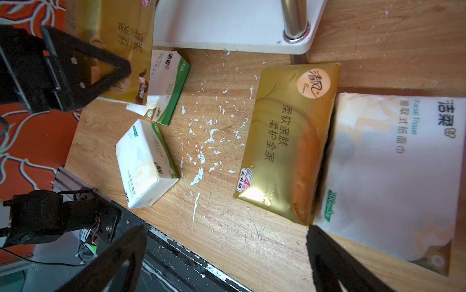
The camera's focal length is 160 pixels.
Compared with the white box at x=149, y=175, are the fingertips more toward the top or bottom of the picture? The fingertips are closer to the bottom edge than the white box at x=149, y=175.
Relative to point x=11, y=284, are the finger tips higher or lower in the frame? In the frame, the finger tips appear higher than point x=11, y=284.
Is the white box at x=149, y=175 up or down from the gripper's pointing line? Move down.
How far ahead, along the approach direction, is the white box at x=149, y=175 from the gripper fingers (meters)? Something like 0.164 m.
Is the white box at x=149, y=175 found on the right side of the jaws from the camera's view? No.
